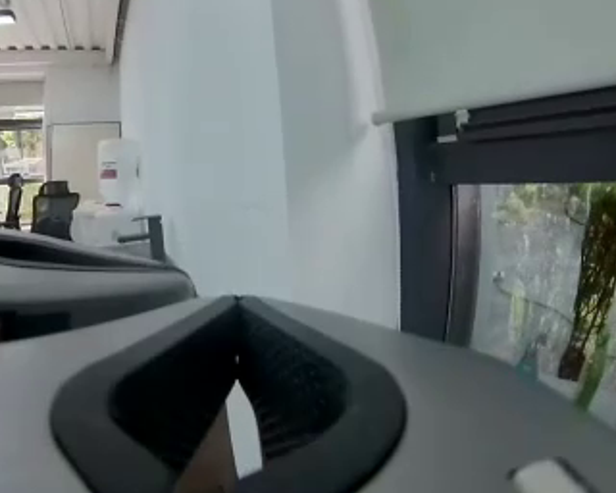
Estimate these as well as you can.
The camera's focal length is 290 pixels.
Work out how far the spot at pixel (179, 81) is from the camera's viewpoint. 622 mm
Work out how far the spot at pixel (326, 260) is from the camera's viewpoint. 409 mm
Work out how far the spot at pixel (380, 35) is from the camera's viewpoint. 369 mm
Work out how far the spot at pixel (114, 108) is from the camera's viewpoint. 2851 mm
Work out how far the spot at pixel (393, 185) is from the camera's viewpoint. 466 mm
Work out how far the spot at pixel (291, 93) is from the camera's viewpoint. 323 mm
